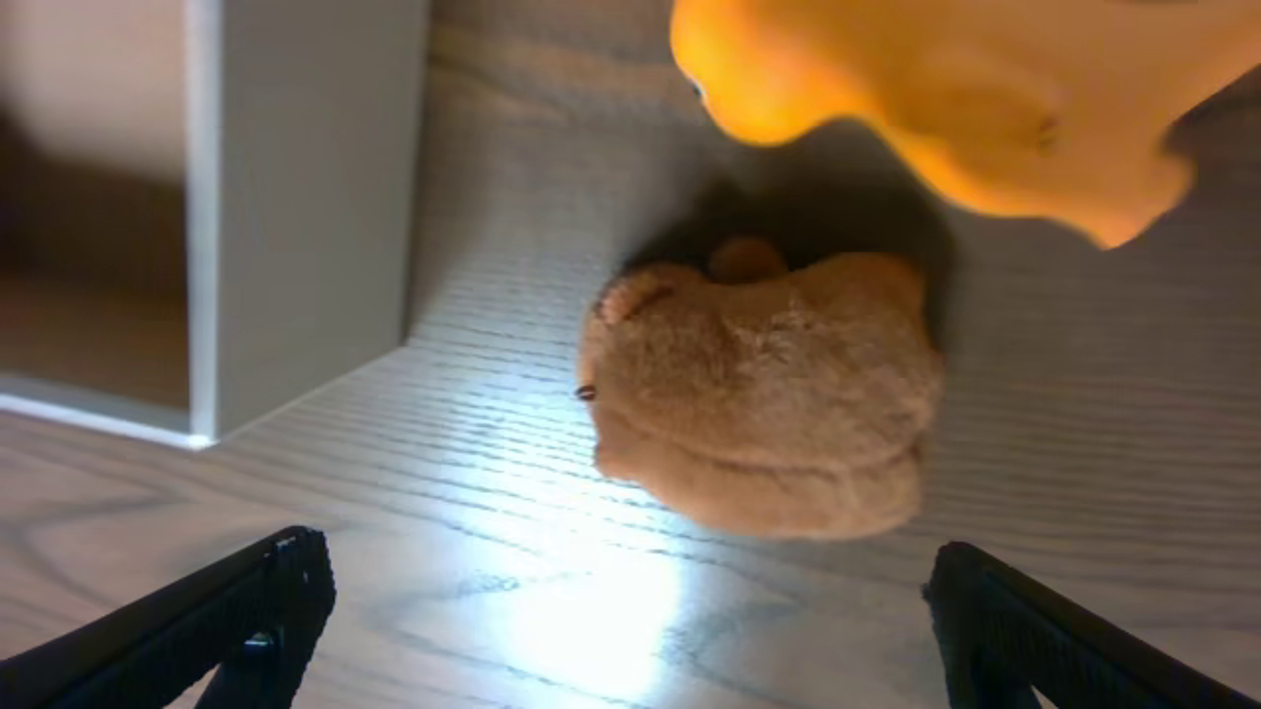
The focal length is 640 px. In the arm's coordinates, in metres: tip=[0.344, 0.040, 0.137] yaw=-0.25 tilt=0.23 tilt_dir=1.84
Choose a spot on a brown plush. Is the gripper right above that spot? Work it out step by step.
Brown plush: at (759, 367)
Where the gripper would land: (659, 424)
Error right in the picture ≈ 0.025 m
Error up in the picture ≈ 0.016 m
Picture right, in the arm's axes = (cos(yaw), sin(yaw)) = (cos(-0.25), sin(-0.25)) = (0.969, -0.247)
Picture up, in the arm's axes = (-sin(yaw), cos(yaw)) = (0.247, 0.969)
Move = error right × picture right + error up × picture up = 0.025 × (0.969, -0.247) + 0.016 × (0.247, 0.969) = (0.028, 0.009) m
Target = tip + move = (0.344, 0.040) + (0.028, 0.009) = (0.372, 0.049) m
Length of the move = √(0.028² + 0.009²) = 0.029 m
Lined up (within 0.02 m)? 0.029 ≥ 0.02, so no
